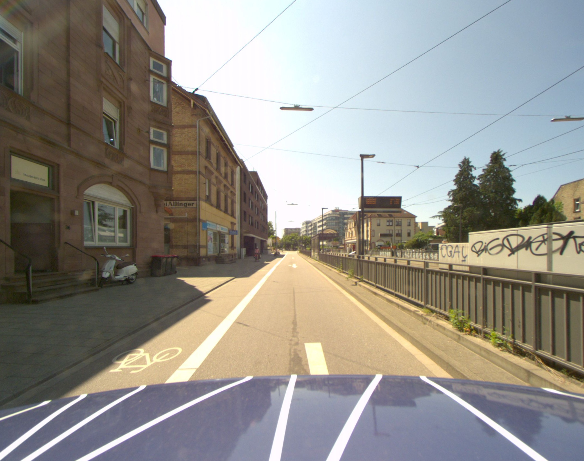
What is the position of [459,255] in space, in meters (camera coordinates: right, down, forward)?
(2.54, 0.39, 3.78)

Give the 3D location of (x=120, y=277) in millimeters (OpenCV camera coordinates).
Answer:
(-6384, 1758, 9289)

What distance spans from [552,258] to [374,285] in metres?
5.23

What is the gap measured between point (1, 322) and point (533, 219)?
48865 millimetres

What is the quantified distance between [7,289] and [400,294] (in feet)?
31.5

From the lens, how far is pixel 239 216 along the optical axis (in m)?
35.6

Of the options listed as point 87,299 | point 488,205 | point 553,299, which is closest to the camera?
point 553,299

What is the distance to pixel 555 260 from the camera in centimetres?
238

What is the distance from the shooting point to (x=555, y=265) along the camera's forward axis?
238 centimetres

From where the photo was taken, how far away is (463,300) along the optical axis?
3517 mm

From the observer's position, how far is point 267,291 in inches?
367

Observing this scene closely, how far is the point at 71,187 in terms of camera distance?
8.37 meters

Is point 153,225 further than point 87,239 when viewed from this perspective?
Yes

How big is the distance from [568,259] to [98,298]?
33.2 feet

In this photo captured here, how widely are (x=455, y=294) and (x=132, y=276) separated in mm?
10533

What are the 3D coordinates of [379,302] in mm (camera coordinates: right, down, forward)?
(2262, 1870, 6400)

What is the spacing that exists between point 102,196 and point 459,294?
1190 centimetres

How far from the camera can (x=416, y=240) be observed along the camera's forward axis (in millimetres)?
64657

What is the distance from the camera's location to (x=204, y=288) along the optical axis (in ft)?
33.4

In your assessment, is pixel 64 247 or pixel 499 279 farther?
pixel 64 247

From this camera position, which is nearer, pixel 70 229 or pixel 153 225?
pixel 70 229

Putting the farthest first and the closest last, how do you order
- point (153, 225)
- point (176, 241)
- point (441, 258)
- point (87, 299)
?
1. point (176, 241)
2. point (153, 225)
3. point (87, 299)
4. point (441, 258)

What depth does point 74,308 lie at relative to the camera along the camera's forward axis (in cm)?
633
